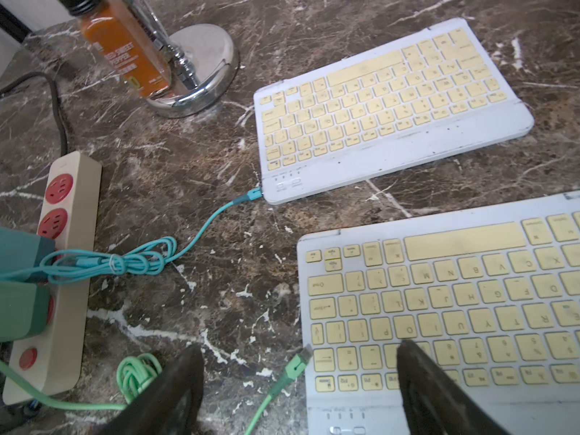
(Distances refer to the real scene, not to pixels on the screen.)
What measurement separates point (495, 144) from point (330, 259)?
17.3cm

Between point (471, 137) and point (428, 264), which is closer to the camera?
point (428, 264)

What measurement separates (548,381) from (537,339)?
22mm

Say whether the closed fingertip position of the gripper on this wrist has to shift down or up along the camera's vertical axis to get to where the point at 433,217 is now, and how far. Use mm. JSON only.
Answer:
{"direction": "up", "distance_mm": 50}

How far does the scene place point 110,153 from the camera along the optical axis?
0.344m

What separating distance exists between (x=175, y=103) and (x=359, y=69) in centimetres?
23.0

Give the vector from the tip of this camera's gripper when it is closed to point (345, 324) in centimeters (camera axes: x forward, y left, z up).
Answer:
(9.3, -3.9, -2.8)

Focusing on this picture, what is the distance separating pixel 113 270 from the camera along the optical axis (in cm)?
24.9

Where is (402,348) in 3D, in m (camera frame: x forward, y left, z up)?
(0.091, -0.043, -0.046)

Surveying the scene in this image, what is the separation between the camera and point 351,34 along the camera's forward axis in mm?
300

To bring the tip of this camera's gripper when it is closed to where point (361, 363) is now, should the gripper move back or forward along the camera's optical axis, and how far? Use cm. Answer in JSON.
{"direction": "forward", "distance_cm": 8.2}

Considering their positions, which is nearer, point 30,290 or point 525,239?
point 525,239

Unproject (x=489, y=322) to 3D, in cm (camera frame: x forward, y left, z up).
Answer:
(16.2, -13.8, -6.8)

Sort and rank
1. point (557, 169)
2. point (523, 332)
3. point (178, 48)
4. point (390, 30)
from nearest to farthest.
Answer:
1. point (523, 332)
2. point (557, 169)
3. point (390, 30)
4. point (178, 48)

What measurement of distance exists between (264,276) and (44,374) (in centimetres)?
20.3

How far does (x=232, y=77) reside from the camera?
32.7 centimetres

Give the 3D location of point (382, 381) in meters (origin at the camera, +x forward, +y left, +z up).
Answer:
(0.170, -0.067, -0.109)

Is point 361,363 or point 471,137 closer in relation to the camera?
point 361,363

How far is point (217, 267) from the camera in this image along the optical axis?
0.239m

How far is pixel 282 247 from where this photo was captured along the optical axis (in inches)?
8.96

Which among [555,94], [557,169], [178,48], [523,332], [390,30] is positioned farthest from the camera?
[178,48]

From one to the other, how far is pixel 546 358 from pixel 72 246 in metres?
0.418

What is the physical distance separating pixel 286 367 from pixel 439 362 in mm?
107

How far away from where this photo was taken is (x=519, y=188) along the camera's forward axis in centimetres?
18.8

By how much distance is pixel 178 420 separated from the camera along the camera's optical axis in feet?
0.266

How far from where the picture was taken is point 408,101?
0.238m

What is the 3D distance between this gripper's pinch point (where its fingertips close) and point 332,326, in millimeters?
103
